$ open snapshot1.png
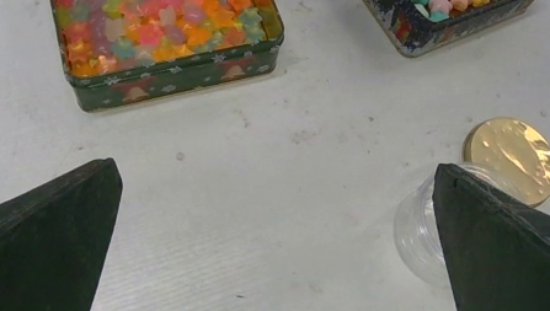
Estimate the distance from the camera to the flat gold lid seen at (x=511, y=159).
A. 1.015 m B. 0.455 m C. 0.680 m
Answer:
B
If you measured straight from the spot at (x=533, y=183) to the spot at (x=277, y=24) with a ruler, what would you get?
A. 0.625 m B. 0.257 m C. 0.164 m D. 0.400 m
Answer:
B
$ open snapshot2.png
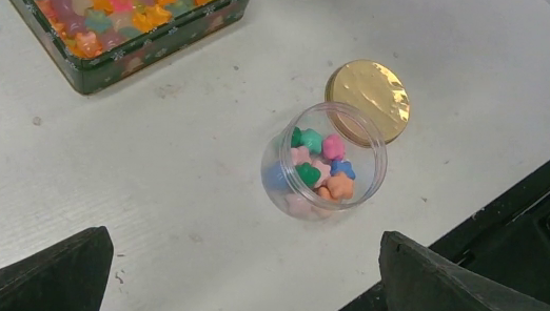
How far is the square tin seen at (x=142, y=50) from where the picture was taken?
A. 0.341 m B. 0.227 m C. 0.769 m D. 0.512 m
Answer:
A
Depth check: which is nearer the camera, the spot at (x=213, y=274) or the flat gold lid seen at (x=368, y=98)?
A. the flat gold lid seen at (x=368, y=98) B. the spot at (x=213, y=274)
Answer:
B
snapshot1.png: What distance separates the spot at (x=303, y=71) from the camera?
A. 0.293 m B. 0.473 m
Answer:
B
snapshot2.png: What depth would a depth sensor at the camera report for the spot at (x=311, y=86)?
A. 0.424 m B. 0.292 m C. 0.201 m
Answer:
A
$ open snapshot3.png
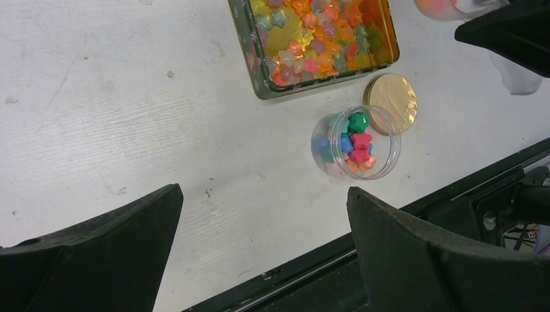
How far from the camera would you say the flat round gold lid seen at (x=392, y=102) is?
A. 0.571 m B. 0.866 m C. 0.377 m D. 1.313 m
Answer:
C
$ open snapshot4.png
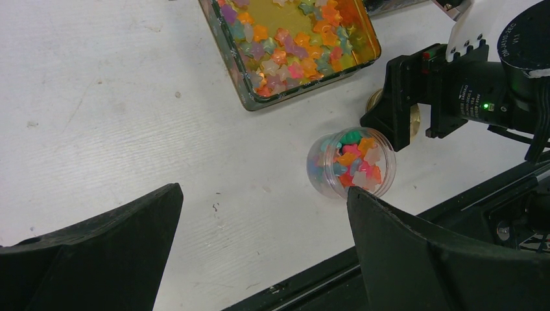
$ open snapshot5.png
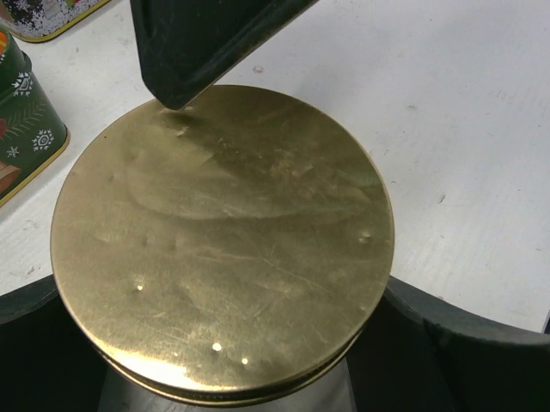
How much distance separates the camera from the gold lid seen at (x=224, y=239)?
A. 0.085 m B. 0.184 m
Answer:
A
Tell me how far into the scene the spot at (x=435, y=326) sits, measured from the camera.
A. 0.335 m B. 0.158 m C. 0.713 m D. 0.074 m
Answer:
D
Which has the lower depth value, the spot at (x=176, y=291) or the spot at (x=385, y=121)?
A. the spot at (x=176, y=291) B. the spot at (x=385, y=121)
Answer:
A
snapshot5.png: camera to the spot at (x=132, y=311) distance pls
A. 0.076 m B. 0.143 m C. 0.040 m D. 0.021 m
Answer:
A
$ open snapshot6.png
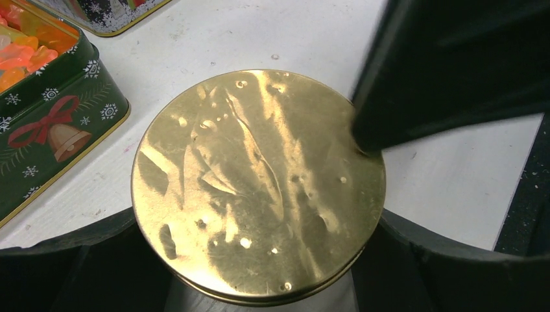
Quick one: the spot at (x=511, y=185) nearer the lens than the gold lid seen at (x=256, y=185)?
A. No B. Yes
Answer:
A
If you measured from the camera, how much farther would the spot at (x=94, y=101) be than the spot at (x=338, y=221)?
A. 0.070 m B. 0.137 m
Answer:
A
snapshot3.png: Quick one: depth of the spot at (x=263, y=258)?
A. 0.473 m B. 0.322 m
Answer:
B
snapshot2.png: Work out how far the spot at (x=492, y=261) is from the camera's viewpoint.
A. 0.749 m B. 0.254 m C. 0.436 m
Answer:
C
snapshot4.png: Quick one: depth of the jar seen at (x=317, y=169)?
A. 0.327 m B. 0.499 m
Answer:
A
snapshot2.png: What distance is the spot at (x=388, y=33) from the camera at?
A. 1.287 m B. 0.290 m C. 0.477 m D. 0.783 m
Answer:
C
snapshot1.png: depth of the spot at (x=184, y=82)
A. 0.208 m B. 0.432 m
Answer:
B
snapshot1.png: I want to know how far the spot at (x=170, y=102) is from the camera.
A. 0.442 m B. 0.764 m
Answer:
A
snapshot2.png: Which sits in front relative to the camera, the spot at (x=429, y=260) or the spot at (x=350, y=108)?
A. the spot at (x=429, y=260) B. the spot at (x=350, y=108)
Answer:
A
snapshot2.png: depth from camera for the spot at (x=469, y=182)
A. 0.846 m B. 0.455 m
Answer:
B
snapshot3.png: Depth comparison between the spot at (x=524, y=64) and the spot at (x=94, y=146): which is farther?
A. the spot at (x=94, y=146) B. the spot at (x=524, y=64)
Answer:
A
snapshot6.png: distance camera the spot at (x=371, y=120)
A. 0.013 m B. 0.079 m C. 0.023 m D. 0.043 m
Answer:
B
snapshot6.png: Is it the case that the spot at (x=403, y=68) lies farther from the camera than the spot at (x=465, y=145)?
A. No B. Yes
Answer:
A
